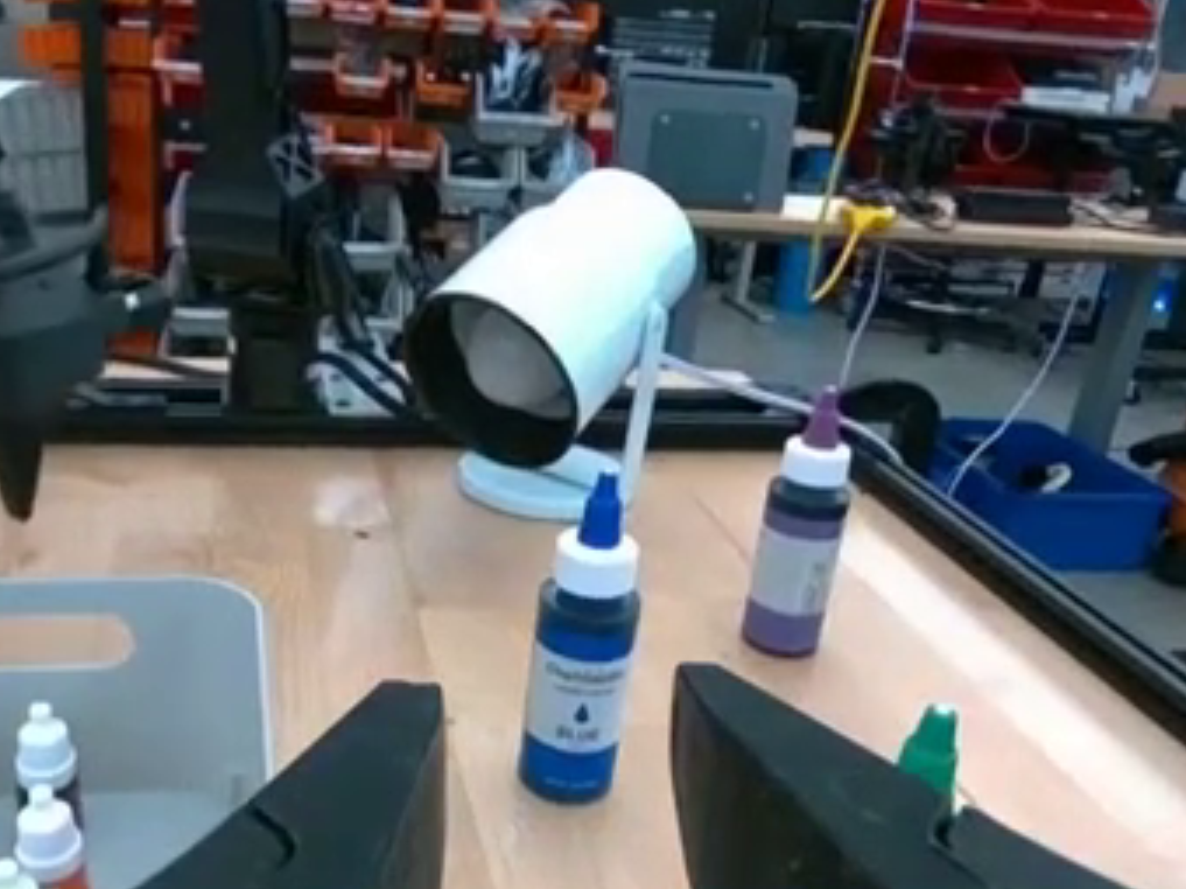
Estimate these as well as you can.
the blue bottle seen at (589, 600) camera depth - 35.5 cm.
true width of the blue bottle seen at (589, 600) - 3.0 cm.
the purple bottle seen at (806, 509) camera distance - 45.5 cm.
